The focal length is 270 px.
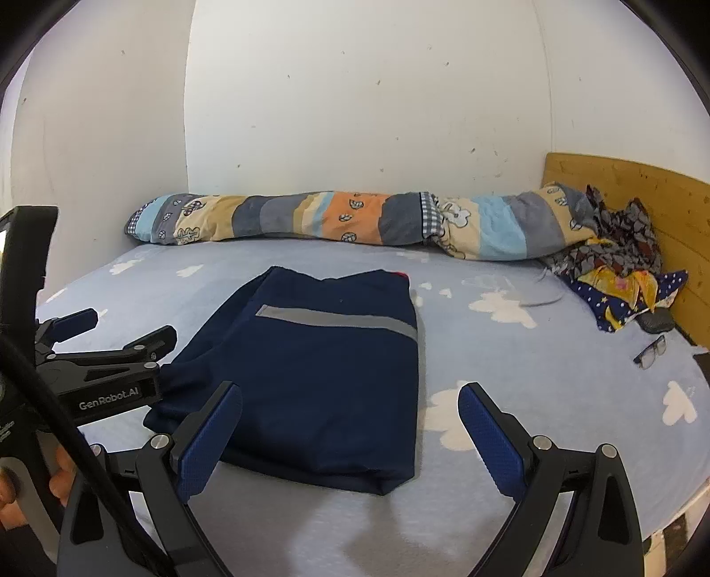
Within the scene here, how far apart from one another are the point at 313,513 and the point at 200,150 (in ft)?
5.446

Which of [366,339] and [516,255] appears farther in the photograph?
[516,255]

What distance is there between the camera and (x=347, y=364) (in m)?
0.272

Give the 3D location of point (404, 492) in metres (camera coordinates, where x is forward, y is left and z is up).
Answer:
(0.186, -0.045, -0.154)

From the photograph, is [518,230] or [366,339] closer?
[366,339]

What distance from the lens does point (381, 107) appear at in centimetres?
100.7

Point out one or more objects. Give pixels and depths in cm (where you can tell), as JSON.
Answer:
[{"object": "wooden headboard", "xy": [644, 200]}, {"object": "rolled patchwork quilt", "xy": [355, 218], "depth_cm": 74.4}]

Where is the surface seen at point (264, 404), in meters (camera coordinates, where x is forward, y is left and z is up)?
(0.225, 0.077, -0.087)

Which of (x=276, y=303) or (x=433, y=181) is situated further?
(x=433, y=181)

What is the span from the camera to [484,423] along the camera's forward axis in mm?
85

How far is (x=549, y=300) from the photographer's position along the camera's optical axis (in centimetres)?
47.1

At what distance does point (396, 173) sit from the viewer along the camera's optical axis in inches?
45.75

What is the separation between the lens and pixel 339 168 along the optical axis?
118.5cm

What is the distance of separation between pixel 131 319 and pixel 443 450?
1.871ft

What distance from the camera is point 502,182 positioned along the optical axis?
3.578 ft

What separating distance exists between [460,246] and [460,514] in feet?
2.104

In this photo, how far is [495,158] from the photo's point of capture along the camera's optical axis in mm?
1039

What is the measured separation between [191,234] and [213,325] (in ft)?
2.322
